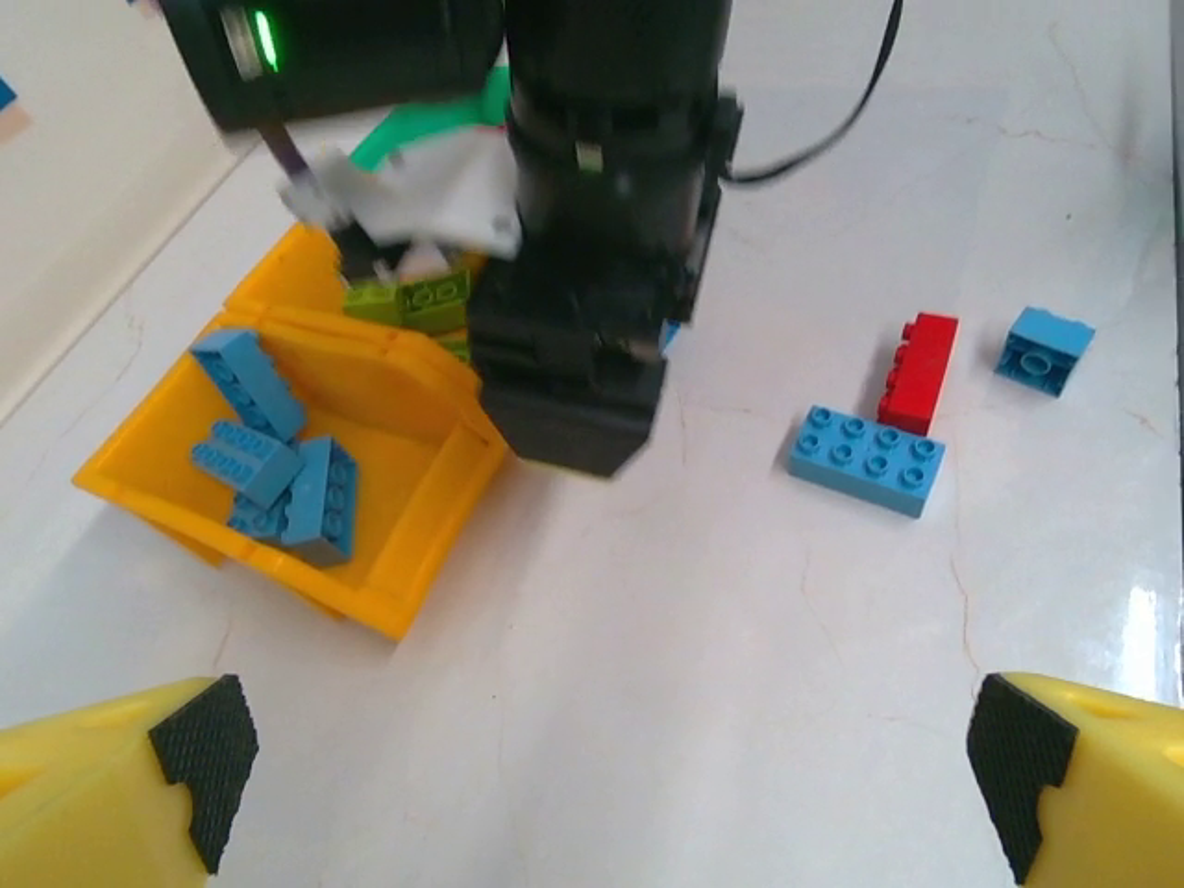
The breadth of the red lego at x=920, y=370 is about 2.3 centimeters.
The straight-line distance between the small blue lego at x=1046, y=354 and the red lego at x=920, y=370 is 6.0 centimeters.
The depth of the red lego at x=920, y=370 is 34.1 centimeters.
